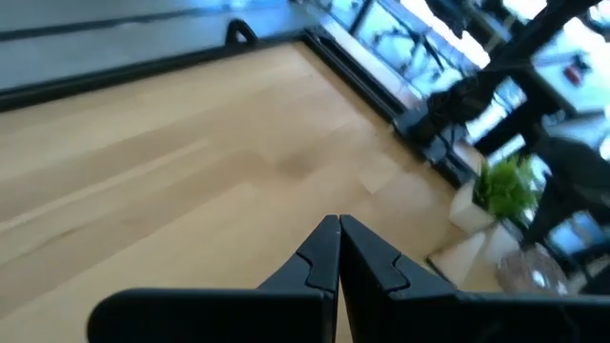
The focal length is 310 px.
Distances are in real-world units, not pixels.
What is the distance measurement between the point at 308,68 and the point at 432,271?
48.9cm

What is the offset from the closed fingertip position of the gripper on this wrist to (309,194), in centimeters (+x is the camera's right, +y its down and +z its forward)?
(-0.8, 1.4, 39.0)

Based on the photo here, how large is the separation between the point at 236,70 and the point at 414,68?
2.477 metres

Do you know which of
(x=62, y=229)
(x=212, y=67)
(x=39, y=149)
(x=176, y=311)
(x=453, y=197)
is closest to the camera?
(x=176, y=311)

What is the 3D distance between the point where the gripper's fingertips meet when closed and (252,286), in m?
0.312

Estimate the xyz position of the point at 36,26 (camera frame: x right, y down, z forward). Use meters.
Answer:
(-1.310, -0.717, 1.475)

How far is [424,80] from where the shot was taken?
104.19 inches

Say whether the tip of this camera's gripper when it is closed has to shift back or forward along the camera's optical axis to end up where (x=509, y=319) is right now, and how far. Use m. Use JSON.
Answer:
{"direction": "back", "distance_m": 0.075}

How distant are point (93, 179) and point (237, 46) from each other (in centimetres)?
38.1

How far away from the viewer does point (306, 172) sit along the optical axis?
52.3cm

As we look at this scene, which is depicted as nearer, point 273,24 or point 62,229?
point 62,229

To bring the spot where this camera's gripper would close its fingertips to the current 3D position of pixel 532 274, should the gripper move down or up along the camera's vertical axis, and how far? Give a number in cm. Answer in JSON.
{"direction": "down", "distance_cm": 8.7}

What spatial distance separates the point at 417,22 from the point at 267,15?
1379mm

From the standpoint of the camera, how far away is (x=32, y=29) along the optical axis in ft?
4.797

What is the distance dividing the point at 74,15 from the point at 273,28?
124.1 cm

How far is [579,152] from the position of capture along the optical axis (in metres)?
0.253

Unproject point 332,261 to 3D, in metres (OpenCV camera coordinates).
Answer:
(0.005, 0.020, 0.070)

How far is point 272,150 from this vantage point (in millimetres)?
523

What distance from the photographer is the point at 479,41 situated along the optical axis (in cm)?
91.9

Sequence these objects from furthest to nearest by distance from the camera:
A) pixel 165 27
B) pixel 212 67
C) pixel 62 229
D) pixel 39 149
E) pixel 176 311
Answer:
1. pixel 165 27
2. pixel 212 67
3. pixel 39 149
4. pixel 62 229
5. pixel 176 311

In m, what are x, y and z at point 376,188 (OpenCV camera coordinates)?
(0.124, 0.025, 0.566)

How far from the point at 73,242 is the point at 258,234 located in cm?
21.2

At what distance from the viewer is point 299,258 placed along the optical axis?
0.234 ft

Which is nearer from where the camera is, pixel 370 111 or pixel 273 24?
pixel 370 111

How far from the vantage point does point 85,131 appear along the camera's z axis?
41.4 cm

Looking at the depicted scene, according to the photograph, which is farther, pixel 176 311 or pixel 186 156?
pixel 186 156

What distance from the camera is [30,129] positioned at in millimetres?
388
